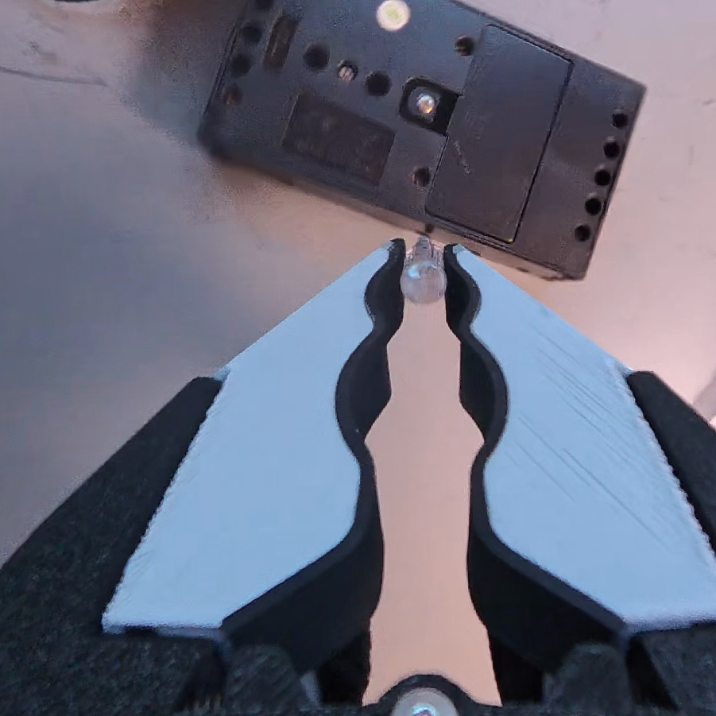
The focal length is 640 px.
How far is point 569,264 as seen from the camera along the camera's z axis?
6.52 inches

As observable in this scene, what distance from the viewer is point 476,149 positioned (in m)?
0.158

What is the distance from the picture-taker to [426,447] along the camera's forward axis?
0.628ft

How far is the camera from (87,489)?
84mm

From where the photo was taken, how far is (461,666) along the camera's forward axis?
19.9 centimetres

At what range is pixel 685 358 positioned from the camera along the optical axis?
0.637 feet
